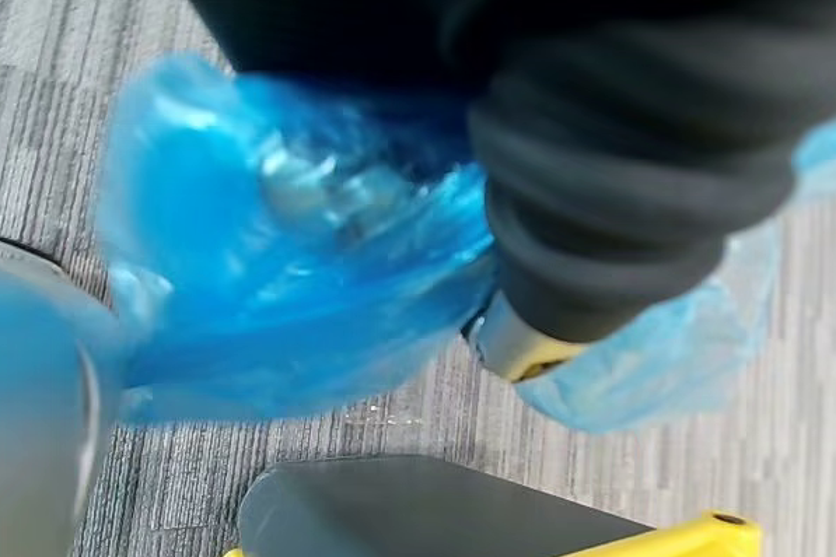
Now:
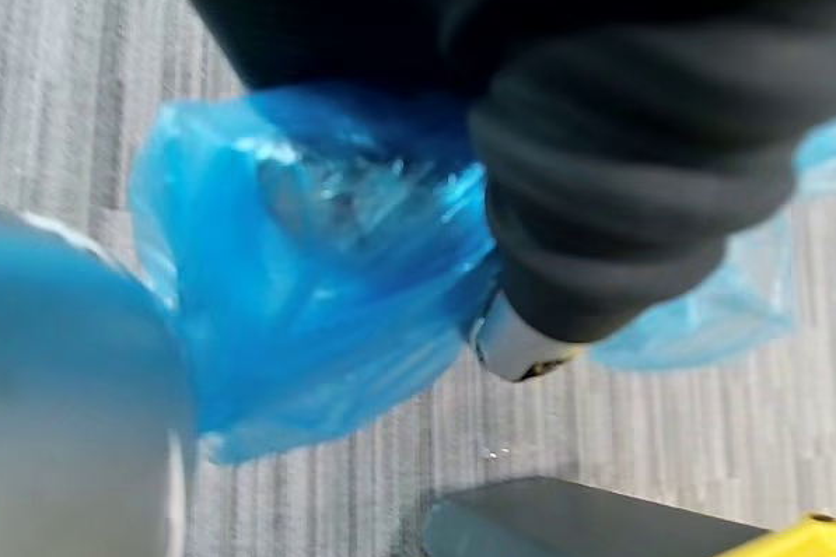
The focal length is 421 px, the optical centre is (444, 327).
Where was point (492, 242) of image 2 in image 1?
moved
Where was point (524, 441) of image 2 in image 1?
[405, 412]
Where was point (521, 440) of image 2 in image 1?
[401, 409]
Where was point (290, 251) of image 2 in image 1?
moved
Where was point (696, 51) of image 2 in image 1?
on the gripper
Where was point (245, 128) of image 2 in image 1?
moved
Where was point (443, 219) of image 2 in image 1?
moved
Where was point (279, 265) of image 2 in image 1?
moved
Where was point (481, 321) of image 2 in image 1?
on the gripper
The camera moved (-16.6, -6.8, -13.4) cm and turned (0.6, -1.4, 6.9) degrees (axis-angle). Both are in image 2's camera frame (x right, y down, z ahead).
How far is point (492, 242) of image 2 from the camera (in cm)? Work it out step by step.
Match in image 1: it moved, so can't triangulate
Depth by eye ≈ 9.1 cm
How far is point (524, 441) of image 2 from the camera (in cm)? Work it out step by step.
Match in image 1: (405, 412)
Lens distortion: small
Corrected for the turn = (405, 412) rotated by (-0.6, 1.4, -6.9) degrees = (426, 420)
Parallax in x = 426 − 524 = -98 px
Pixels from centre = 426 − 444 = -18 px
Depth = (focal length × move right − pixels from centre × move ahead) / parallax = (421 × (-16.6) − (-18) × (-13.4)) / (-98) = (-6988.6 − 241.2) / (-98) = -7229.8 / (-98) = 73.8 cm
